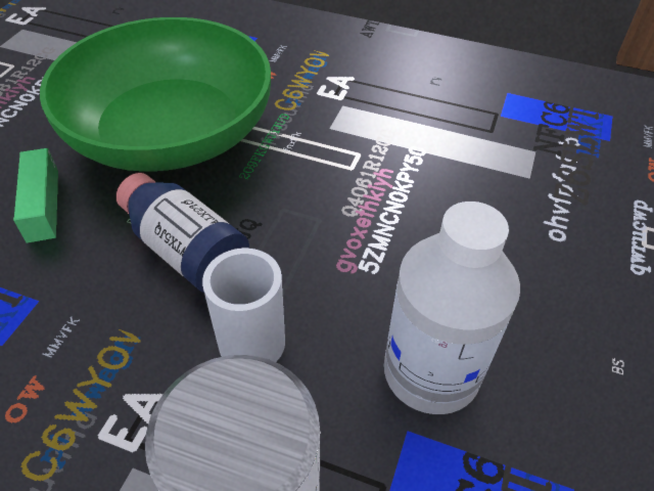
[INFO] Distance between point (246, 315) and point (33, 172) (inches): 9.3
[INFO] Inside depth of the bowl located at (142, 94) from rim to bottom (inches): 1.7
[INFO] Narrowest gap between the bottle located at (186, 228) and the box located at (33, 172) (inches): 1.9
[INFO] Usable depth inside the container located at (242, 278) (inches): 2.5
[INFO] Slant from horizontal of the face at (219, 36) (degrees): 82
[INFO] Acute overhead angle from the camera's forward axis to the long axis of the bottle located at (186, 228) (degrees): 48
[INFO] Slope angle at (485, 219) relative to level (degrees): 0
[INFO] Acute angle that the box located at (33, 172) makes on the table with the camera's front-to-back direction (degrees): 16
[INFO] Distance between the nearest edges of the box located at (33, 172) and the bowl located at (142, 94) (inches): 0.5
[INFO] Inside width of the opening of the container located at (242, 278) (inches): 1.4
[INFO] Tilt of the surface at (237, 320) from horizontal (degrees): 90
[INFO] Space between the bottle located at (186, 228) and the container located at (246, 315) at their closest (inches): 1.0
